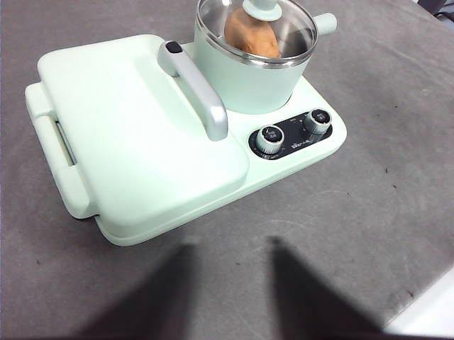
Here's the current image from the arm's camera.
What's the depth of the knob located at (270, 136) in this frame?
a: 7.4 inches b: 15.9 inches
b: 15.9 inches
Give me the width of the knob located at (270, 136), please.
a: 1.2 inches b: 1.8 inches
a: 1.2 inches
If I'm looking through this camera, how far away is the orange-brown potato located at (250, 35)?
a: 16.0 inches b: 7.3 inches c: 34.8 inches d: 75.9 inches
a: 16.0 inches
